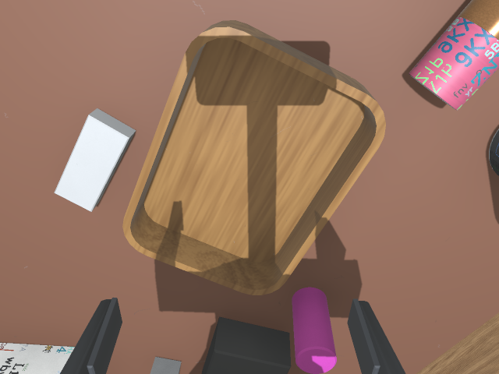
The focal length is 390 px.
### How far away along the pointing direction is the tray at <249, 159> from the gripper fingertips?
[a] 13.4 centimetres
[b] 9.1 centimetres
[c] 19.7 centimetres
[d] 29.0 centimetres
a

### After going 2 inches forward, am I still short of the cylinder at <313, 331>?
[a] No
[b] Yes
b

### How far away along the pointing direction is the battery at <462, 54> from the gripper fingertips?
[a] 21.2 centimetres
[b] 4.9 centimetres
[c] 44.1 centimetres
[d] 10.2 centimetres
d

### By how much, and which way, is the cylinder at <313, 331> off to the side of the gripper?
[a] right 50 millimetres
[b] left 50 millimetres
a

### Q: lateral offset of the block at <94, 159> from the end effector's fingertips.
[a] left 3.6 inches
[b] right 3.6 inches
a

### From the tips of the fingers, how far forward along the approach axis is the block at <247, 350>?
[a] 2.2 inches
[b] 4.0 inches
b

